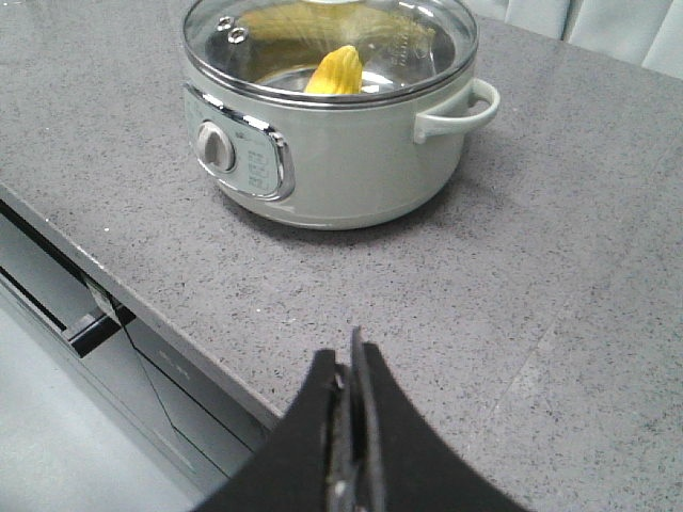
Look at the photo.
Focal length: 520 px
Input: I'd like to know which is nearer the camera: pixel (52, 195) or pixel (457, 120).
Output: pixel (457, 120)
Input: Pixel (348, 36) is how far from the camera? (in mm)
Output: 531 mm
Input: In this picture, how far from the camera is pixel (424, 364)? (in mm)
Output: 371 mm
